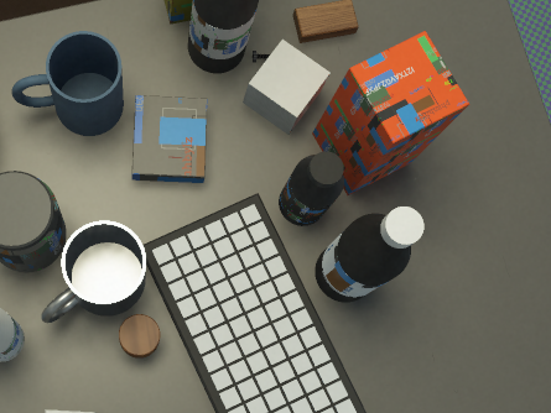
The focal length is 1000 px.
> I need the actual distance from the box near (389,110) to the block near (325,20), not the on-screen one.
approximately 23.0 cm
> Along the viewing direction, how far away is the bottle near (368,254)?
approximately 83.0 cm
> does the block near (325,20) sit closer to the lens than the box near (389,110) does
no
> What's the depth of the spot at (483,193) in this frame?
approximately 103.5 cm
> How long would a straight line from the bottle near (368,254) to the spot at (348,158) be?
approximately 15.3 cm
> Depth reading at the spot at (87,41)?
approximately 92.4 cm
> What's the distance from my viewpoint to the spot at (73,102)?
approximately 89.4 cm
